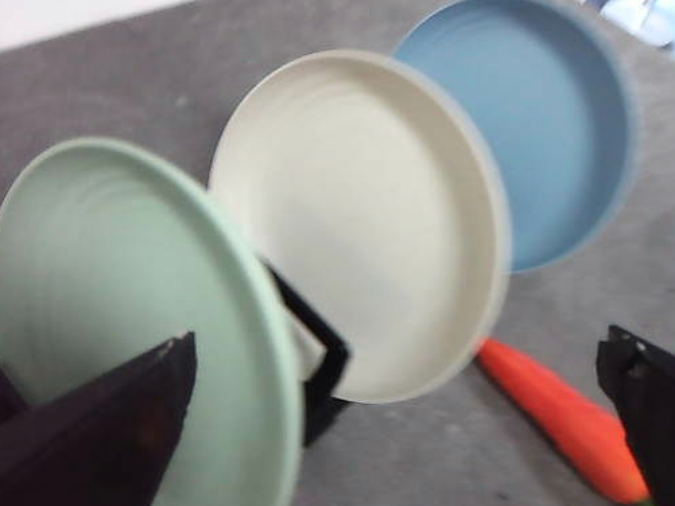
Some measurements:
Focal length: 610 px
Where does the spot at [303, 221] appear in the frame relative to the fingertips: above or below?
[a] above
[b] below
[a] above
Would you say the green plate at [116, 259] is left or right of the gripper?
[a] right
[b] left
[b] left
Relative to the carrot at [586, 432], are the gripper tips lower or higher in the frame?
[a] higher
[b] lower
[a] higher
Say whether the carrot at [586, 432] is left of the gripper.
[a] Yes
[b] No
[b] No
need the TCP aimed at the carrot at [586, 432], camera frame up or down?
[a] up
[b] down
[b] down
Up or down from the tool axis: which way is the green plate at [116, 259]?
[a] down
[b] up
[a] down
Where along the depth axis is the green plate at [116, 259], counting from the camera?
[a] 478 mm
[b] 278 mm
[b] 278 mm
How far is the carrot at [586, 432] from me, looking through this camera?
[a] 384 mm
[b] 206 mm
[a] 384 mm
